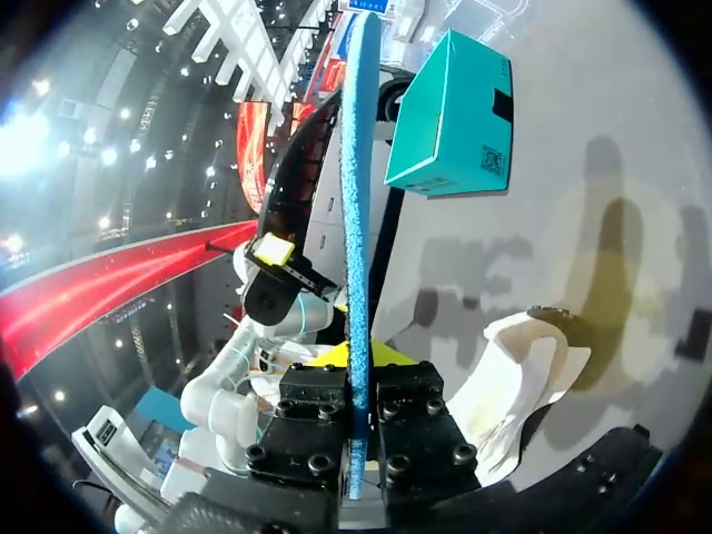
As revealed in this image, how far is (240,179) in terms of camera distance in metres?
5.758

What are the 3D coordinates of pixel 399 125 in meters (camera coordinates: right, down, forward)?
(0.124, -0.395, 0.622)

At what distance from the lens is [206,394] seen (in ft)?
1.242

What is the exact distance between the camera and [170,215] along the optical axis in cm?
450.0

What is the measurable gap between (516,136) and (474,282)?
0.890 feet

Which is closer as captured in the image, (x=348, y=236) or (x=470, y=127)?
(x=348, y=236)

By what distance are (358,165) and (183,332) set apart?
7673 mm

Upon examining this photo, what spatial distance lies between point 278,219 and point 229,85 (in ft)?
19.074

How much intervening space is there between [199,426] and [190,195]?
6.529m

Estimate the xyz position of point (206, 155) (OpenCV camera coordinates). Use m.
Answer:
(-4.178, -2.795, 5.054)

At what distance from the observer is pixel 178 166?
4358 mm

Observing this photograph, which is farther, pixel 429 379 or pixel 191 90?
pixel 191 90

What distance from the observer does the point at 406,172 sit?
442mm

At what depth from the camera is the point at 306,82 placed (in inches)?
224.83

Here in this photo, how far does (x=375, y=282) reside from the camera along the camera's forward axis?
2.810 m

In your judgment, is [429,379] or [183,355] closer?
[429,379]

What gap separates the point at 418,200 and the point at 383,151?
2013 millimetres

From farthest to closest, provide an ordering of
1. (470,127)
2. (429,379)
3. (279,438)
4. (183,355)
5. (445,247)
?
(183,355) > (445,247) > (470,127) > (429,379) > (279,438)

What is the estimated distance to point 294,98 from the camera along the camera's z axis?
5.789 m

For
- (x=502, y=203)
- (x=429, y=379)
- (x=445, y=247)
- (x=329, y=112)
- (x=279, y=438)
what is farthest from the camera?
(x=329, y=112)

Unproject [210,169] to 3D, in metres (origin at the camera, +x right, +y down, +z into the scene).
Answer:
(-4.156, -2.458, 5.367)

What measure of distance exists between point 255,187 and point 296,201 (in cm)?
409.5

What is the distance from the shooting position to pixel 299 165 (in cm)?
251.3
